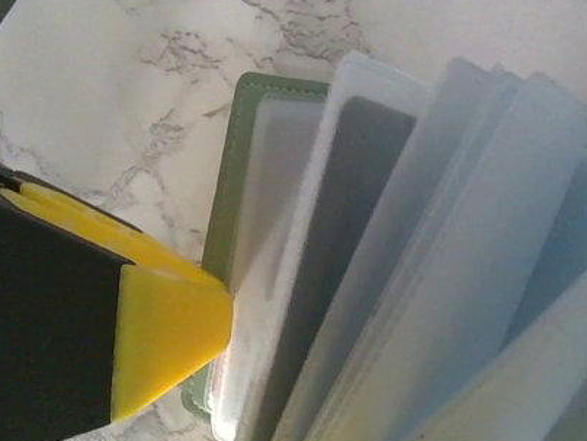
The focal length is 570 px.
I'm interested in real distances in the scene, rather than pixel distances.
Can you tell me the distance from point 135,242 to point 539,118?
10.3 centimetres

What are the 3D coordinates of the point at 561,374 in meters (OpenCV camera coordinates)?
(0.046, 0.026, 0.095)

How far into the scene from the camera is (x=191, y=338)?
0.436ft

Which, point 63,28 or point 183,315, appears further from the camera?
point 63,28

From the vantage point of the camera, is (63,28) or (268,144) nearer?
(268,144)

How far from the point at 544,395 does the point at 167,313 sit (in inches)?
3.05

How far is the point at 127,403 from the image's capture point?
120 mm

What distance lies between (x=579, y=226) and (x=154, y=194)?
0.443 ft

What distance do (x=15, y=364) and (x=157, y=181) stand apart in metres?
0.10

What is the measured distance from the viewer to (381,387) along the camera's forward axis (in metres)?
0.10

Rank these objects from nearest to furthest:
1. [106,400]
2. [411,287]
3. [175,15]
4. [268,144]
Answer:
1. [411,287]
2. [106,400]
3. [268,144]
4. [175,15]

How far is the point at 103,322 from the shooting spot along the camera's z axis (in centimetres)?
11.7

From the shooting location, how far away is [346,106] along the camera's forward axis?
10.5 centimetres

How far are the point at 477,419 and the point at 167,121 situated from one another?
0.14 metres

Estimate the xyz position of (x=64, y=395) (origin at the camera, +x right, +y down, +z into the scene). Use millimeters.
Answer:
(-48, 36, 116)

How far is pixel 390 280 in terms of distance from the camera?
0.10 meters

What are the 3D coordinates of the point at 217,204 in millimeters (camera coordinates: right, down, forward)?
(-22, -4, 169)

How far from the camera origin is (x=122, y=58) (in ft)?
0.69

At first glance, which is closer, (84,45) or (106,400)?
(106,400)

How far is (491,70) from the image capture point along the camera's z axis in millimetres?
126

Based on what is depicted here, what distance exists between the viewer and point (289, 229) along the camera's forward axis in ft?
0.48

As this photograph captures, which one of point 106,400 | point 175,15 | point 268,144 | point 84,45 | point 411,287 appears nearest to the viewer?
point 411,287
